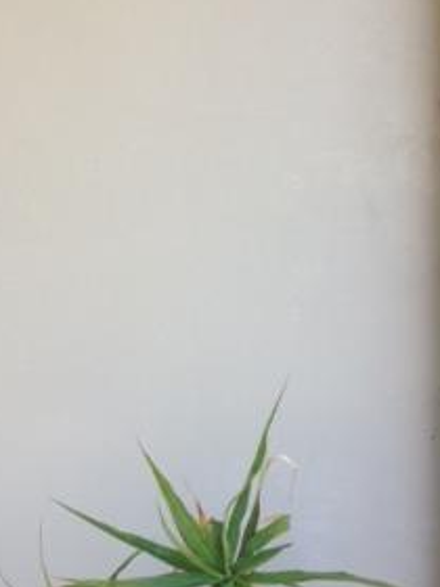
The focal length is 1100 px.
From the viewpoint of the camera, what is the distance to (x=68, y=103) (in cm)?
159

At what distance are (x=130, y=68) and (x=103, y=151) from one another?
0.13m

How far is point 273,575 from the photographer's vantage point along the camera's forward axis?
1355mm

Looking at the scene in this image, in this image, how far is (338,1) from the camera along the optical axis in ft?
5.15

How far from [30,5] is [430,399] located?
829 mm

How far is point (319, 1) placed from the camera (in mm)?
1571

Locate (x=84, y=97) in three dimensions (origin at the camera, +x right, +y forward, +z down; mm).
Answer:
(-195, 1588, -283)

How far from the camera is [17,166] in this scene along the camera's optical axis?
1.61 m

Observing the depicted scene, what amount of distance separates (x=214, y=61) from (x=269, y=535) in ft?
2.21

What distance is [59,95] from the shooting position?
5.21 ft

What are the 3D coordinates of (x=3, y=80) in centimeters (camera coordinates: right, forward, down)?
(-31, 158, -31)

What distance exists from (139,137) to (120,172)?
0.19 ft

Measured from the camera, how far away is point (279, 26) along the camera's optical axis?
5.17ft

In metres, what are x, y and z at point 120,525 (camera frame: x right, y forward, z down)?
(-0.15, 1.70, 0.36)

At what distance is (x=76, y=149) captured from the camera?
1.60 meters

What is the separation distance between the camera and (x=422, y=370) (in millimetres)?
1660
